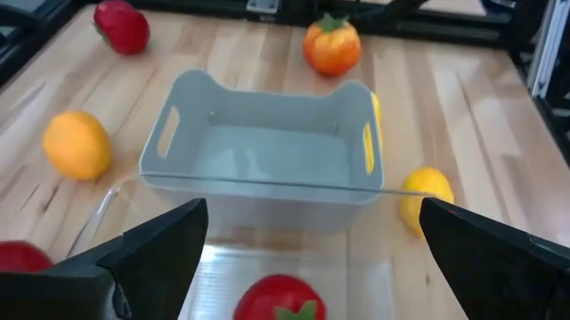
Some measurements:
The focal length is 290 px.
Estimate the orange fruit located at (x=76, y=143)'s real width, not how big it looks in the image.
0.068 m
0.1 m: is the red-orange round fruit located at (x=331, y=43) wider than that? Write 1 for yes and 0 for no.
0
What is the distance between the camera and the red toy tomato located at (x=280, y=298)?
0.197 m
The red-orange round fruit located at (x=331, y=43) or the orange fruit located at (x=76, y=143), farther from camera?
the red-orange round fruit
